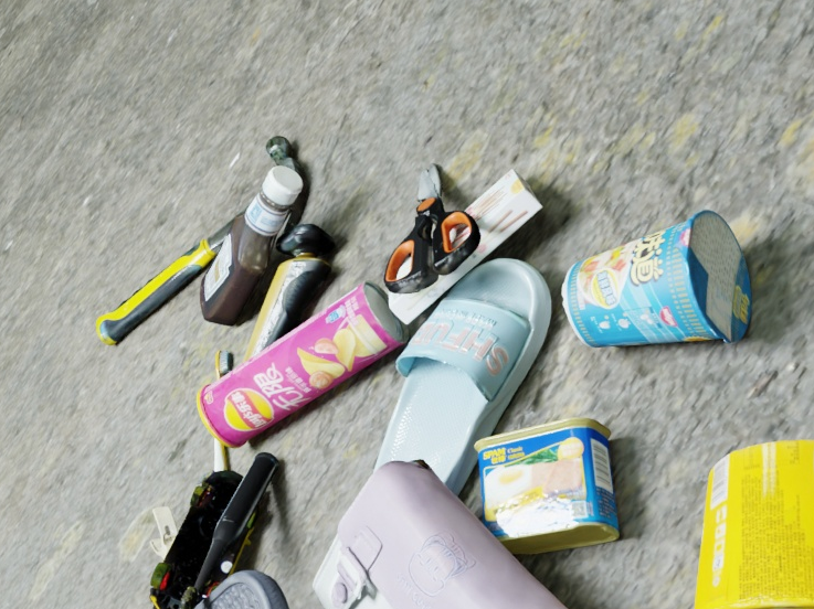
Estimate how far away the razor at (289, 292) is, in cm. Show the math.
Edges: (300, 223), (260, 353)
Physical span parallel to the image plane ≈ 14.0 cm
Apparent span = √((300 − 260)² + (353 − 223)²) = 136 px
Focal length ≈ 1010 px
Depth = focal length × physical span / apparent span = 1010 × 14.0 / 136 = 104.0 cm
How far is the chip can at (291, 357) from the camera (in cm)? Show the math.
Edges: (204, 424), (389, 308)
Physical span parallel to the image plane ≈ 21.0 cm
Apparent span = √((389 − 204)² + (424 − 308)²) = 218 px
Depth = focal length × physical span / apparent span = 1010 × 21.0 / 218 = 97.3 cm
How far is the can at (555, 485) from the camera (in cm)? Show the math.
Edges: (480, 494), (612, 477)
Physical span parallel to the image plane ≈ 10.1 cm
Apparent span = √((612 − 480)² + (494 − 477)²) = 133 px
Depth = focal length × physical span / apparent span = 1010 × 10.1 / 133 = 76.7 cm
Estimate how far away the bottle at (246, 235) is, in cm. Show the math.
Edges: (292, 168), (208, 322)
Physical span parallel to the image plane ≈ 18.2 cm
Apparent span = √((292 − 208)² + (322 − 168)²) = 175 px
Depth = focal length × physical span / apparent span = 1010 × 18.2 / 175 = 105.0 cm
